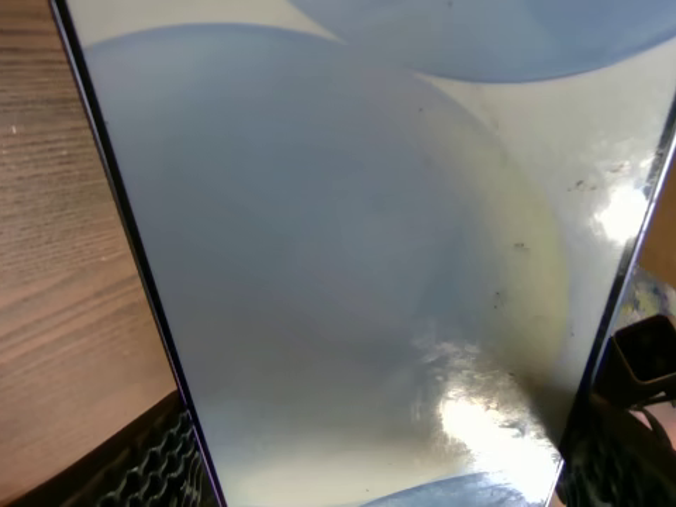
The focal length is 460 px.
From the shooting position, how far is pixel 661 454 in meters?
0.064

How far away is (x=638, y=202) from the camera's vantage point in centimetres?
6.4

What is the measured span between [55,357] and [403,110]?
27.7 centimetres

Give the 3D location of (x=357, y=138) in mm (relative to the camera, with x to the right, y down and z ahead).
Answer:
(3, -16, 63)

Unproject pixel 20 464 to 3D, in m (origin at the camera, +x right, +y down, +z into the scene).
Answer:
(-0.206, 0.137, 0.307)

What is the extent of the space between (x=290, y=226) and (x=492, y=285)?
0.033 metres

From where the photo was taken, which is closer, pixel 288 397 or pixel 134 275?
pixel 288 397

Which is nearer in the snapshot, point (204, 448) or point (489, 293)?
point (489, 293)

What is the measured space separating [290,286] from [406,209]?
0.023m

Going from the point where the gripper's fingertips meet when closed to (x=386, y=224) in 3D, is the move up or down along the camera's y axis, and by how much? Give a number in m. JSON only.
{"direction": "up", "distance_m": 0.038}

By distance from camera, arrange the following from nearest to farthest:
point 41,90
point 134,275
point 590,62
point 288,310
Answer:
point 590,62, point 288,310, point 41,90, point 134,275

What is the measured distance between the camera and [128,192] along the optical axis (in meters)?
0.067

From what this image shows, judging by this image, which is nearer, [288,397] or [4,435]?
[288,397]

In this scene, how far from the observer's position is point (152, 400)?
1.162 ft

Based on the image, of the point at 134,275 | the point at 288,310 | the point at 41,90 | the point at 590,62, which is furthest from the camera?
the point at 134,275

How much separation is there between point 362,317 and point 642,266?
0.977m

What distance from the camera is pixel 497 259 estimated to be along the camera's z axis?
0.070 metres

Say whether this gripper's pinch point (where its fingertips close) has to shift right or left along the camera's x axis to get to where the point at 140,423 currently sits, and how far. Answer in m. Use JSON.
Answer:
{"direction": "left", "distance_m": 0.039}

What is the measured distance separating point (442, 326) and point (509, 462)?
0.040 m

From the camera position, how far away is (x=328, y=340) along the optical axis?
80 mm

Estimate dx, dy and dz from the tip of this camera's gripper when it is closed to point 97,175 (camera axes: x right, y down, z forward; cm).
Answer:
(-11.3, -6.9, 11.8)

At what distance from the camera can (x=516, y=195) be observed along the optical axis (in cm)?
6.5

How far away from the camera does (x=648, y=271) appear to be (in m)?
0.848

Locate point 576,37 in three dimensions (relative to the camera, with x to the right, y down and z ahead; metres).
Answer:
(0.029, -0.026, 0.054)

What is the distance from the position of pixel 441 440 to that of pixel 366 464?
17 millimetres

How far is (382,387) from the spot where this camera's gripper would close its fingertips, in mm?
14

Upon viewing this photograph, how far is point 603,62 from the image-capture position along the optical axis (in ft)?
0.180
